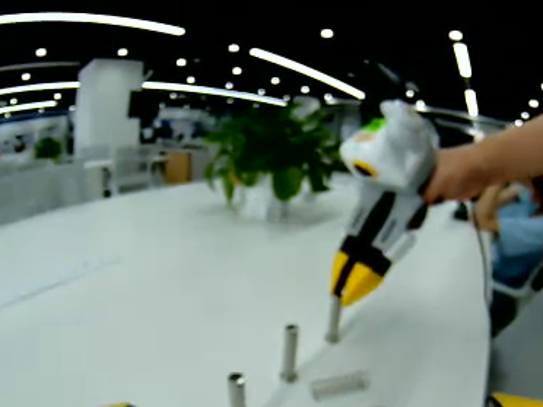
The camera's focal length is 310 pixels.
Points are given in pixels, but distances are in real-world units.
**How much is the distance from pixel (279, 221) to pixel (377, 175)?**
21 inches

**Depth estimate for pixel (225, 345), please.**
12 inches

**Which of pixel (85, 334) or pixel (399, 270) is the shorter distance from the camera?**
pixel (85, 334)

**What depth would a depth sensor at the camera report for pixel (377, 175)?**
11 inches

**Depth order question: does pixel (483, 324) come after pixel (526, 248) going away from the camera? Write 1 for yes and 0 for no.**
0

